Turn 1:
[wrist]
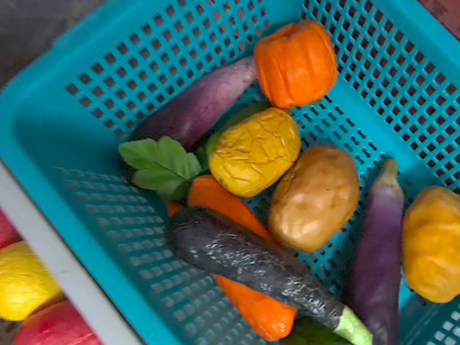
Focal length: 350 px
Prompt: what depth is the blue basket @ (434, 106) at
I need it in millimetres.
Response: around 254 millimeters

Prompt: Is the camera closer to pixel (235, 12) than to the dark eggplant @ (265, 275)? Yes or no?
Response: no

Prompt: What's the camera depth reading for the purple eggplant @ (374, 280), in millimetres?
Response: around 247 millimeters

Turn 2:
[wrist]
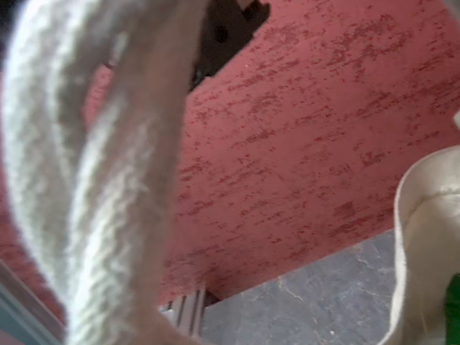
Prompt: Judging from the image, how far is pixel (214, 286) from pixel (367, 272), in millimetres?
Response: around 307 millimeters

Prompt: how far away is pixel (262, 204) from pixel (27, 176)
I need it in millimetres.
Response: around 574 millimeters

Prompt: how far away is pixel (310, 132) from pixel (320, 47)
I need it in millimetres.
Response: around 125 millimeters

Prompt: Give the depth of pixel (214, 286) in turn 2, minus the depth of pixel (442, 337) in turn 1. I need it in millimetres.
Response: 454 millimeters

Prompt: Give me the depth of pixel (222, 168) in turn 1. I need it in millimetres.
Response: around 275 millimeters

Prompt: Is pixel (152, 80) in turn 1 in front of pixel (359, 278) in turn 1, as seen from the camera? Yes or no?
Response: no

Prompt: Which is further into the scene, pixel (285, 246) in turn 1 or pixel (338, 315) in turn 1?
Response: pixel (285, 246) in turn 1

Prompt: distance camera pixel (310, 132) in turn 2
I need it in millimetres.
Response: around 579 millimeters

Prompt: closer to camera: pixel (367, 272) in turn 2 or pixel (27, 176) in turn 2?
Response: pixel (27, 176) in turn 2

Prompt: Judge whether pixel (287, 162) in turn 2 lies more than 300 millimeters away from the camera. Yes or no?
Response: yes

